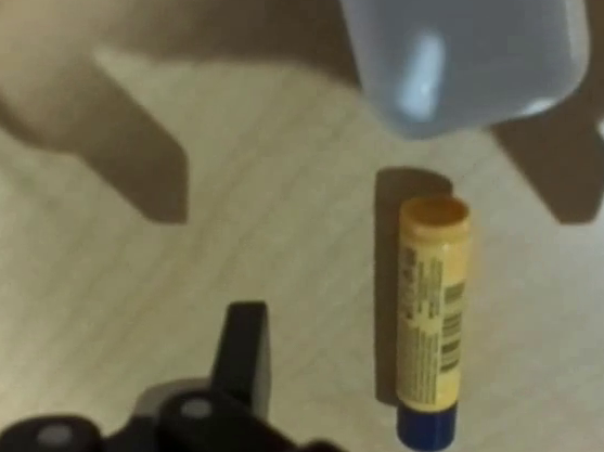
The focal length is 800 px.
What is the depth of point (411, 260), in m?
0.182
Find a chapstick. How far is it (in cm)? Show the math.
Location: (431, 318)
Edges: (396, 322), (463, 323)
Size in pixels = sqrt((463 - 396)^2 + (323 - 322)^2) = 67 px
Actual size: about 1.6 cm
Depth = focal length * actual size / size in pixels = 800 * 1.6 / 67 = 19.1 cm
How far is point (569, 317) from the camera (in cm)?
20.6
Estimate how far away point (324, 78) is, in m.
0.174
